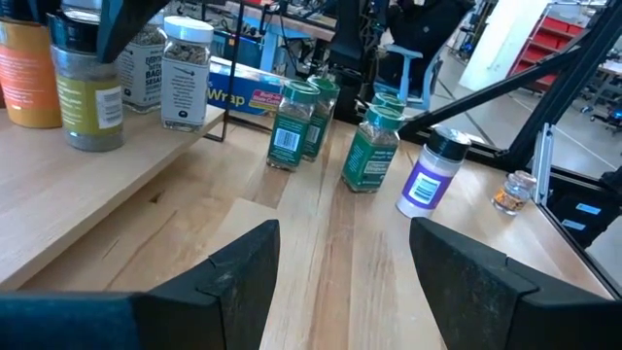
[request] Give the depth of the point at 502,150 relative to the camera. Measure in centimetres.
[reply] 62 cm
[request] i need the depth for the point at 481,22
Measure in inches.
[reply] 161 in
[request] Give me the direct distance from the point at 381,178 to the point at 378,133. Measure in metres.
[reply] 0.07 m
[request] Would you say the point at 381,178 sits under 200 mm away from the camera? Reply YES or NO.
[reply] NO
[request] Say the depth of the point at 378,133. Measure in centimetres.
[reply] 37 cm
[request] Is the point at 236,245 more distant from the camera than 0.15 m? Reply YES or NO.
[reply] NO
